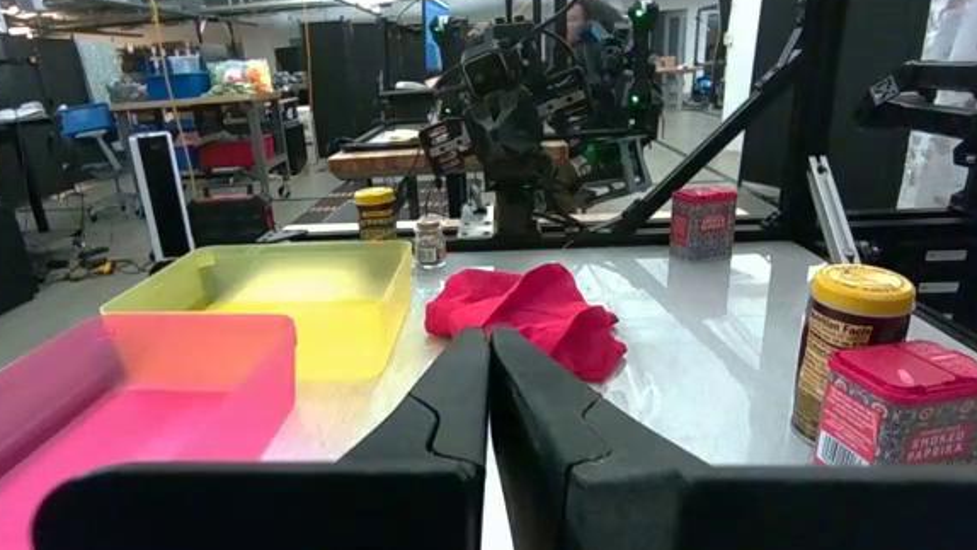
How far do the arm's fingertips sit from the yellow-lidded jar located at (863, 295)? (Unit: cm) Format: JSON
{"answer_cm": 30.6}

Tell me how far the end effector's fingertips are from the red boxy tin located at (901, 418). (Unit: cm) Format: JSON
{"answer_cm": 27.6}

